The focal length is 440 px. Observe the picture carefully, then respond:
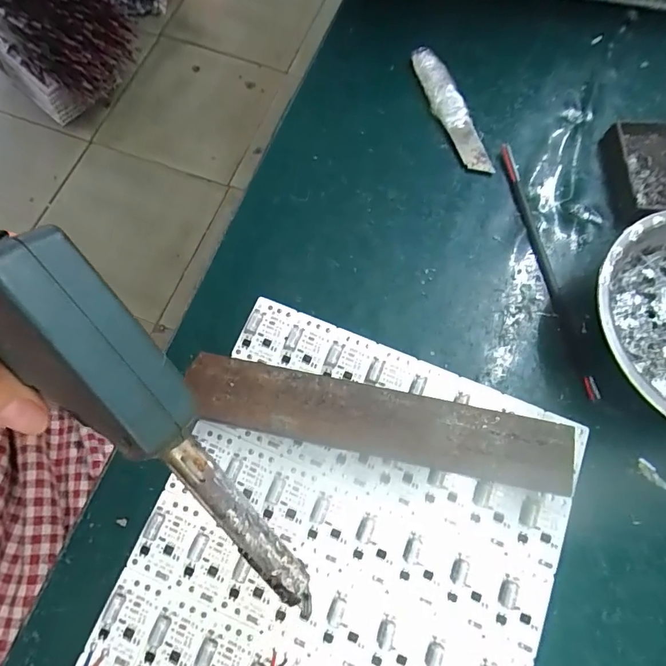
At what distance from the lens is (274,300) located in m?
0.266

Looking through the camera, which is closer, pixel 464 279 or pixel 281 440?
pixel 281 440

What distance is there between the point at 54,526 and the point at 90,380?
20.7 cm

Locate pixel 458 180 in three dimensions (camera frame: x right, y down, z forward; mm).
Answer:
(84, -101, 293)

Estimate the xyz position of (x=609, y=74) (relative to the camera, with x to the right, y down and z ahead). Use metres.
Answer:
(0.202, -0.188, 0.321)

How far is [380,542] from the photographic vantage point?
22.9 centimetres

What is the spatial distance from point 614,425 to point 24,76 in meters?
1.596

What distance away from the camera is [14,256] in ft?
0.428

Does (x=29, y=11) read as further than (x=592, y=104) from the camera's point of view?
Yes

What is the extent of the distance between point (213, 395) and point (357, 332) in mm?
89

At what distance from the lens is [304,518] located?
231 millimetres

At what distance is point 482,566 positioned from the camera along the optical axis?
226 millimetres

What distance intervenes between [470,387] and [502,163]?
15.6cm

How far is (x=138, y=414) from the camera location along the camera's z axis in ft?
0.475

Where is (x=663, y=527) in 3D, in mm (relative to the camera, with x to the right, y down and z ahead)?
(176, 104, 234)

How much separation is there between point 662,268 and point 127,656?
0.361 m

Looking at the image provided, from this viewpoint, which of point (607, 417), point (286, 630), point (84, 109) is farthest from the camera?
point (84, 109)

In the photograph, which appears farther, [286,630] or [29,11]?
[29,11]

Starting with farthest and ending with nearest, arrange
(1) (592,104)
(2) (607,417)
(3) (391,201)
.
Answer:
(1) (592,104) → (3) (391,201) → (2) (607,417)

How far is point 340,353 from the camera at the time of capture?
254 mm

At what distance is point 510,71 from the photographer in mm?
314

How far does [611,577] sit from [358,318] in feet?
0.620

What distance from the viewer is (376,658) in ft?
0.700
